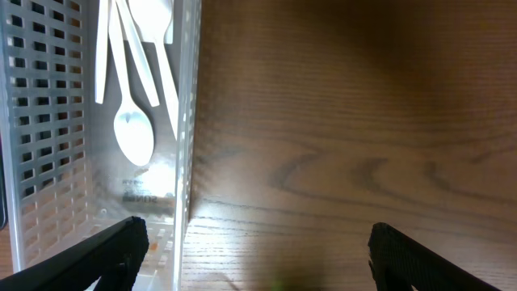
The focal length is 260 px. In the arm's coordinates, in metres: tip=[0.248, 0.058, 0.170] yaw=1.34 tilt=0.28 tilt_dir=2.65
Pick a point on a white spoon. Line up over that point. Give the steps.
White spoon: at (132, 124)
Going straight down, the gripper lands at: (243, 149)
Offset right in the picture ≈ -0.110 m
Offset up in the picture ≈ 0.027 m
Picture right, in the arm's axes = (cos(yaw), sin(yaw)) = (cos(1.34), sin(1.34)) = (0.229, 0.973)
Picture up, in the arm's axes = (-sin(yaw), cos(yaw)) = (-0.973, 0.229)
Move = offset right × picture right + offset up × picture up = -0.110 × (0.229, 0.973) + 0.027 × (-0.973, 0.229) = (-0.051, -0.101) m
New position = tip + move = (0.248, 0.058) + (-0.051, -0.101) = (0.197, -0.043) m
Length of the move = √((-0.051)² + (-0.101)²) = 0.113 m
Lined up already (within 0.02 m)? 0.113 ≥ 0.02, so no
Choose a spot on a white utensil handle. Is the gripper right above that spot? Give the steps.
White utensil handle: at (133, 39)
Going straight down, the gripper lands at: (243, 149)
Offset right in the picture ≈ -0.103 m
Offset up in the picture ≈ 0.106 m
Picture right, in the arm's axes = (cos(yaw), sin(yaw)) = (cos(1.34), sin(1.34)) = (0.229, 0.973)
Picture up, in the arm's axes = (-sin(yaw), cos(yaw)) = (-0.973, 0.229)
Move = offset right × picture right + offset up × picture up = -0.103 × (0.229, 0.973) + 0.106 × (-0.973, 0.229) = (-0.127, -0.076) m
New position = tip + move = (0.248, 0.058) + (-0.127, -0.076) = (0.121, -0.018) m
Length of the move = √((-0.127)² + (-0.076)²) = 0.148 m
Lined up (within 0.02 m)? 0.148 ≥ 0.02, so no
